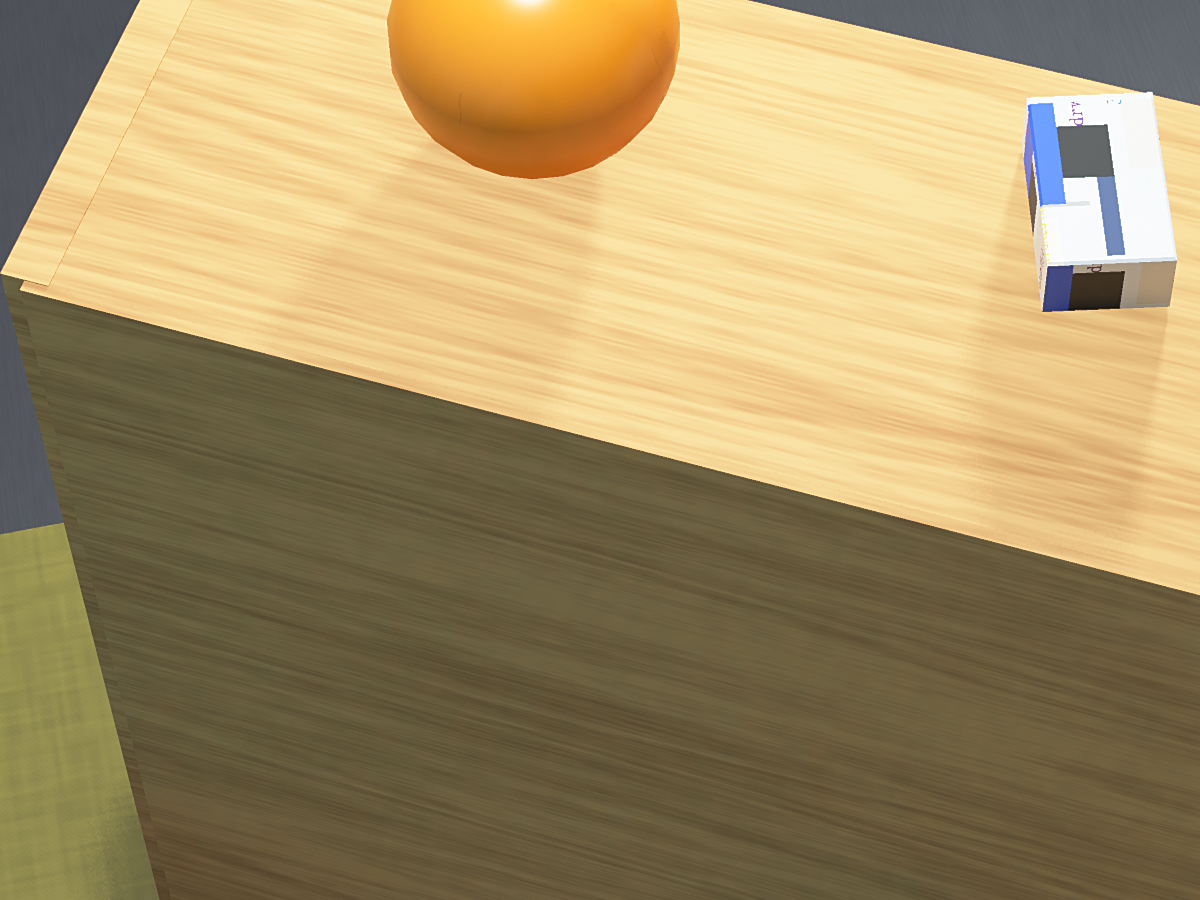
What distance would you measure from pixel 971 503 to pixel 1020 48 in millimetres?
1645

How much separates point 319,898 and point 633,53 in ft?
1.38

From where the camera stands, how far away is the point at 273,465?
1.17m

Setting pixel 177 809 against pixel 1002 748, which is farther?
pixel 177 809

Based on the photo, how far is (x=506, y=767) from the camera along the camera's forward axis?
127.5 centimetres

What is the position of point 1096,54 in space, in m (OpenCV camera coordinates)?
(0.341, -0.271, 2.685)

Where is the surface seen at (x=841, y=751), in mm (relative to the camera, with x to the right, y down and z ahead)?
(74, 92, 1196)

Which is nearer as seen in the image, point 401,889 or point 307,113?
point 307,113

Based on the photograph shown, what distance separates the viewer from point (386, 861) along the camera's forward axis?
4.463ft

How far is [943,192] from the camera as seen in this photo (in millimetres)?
1143

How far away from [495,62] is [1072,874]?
0.32m

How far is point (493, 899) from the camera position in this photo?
1358 millimetres

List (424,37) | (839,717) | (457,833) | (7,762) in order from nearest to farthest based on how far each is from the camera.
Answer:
(424,37) < (839,717) < (457,833) < (7,762)

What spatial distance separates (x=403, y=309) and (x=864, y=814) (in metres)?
0.23

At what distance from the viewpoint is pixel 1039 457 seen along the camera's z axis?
1090mm

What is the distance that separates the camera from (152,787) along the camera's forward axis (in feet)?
4.50

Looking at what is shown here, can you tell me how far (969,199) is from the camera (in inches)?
44.91
